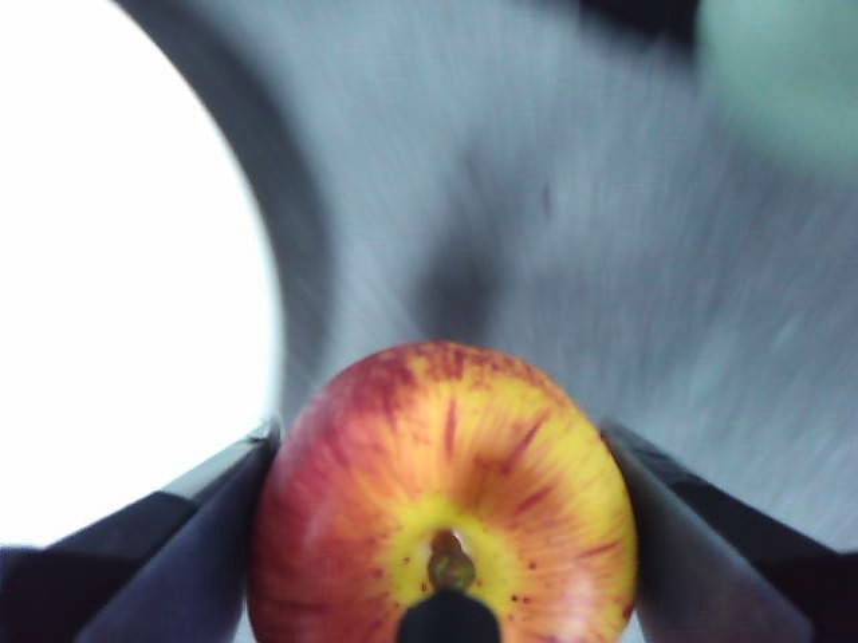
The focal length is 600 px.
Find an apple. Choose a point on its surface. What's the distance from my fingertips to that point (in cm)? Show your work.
Where the fingertips would meet: pixel (439, 436), depth ~ 13.4 cm
Apple: pixel (439, 468), depth ~ 9.2 cm
Forward = object depth - fingertip depth = 9.2 - 13.4 = -4.2 cm
Right of the fingertips ~ 0.0 cm
Down from the fingertips ~ -0.3 cm
Straight-line distance = sqrt(forward**2 + right**2 + down**2) = sqrt((-4.2)**2 + 0.0**2 + (-0.3)**2) = 4.2 cm
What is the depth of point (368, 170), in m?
0.182
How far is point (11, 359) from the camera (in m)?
0.186
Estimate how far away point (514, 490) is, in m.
0.093
